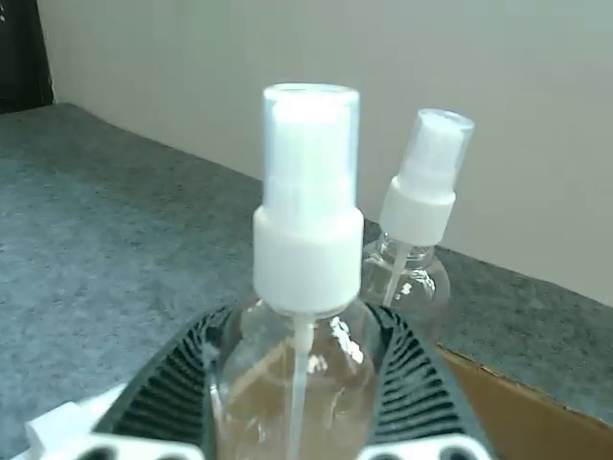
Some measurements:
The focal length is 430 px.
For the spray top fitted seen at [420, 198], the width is 0.018 meters.
